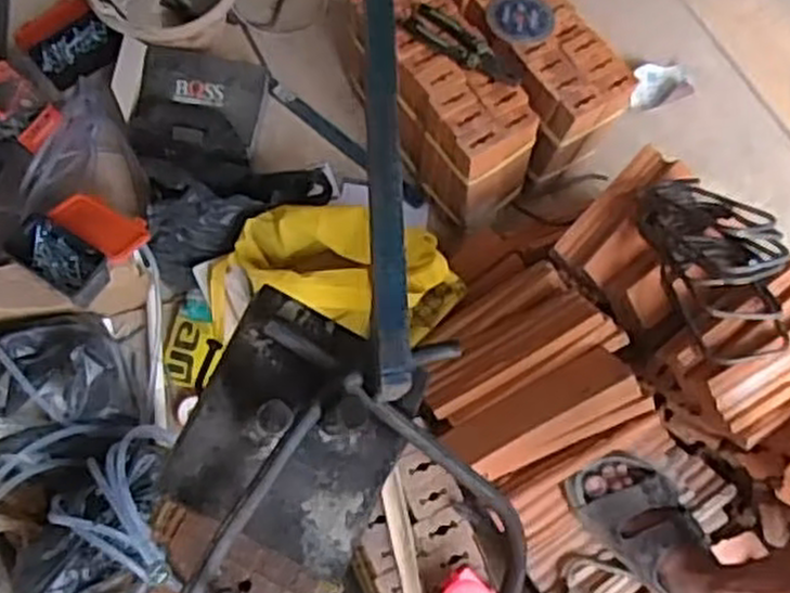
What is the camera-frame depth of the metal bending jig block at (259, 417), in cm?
31.5
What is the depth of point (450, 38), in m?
1.204
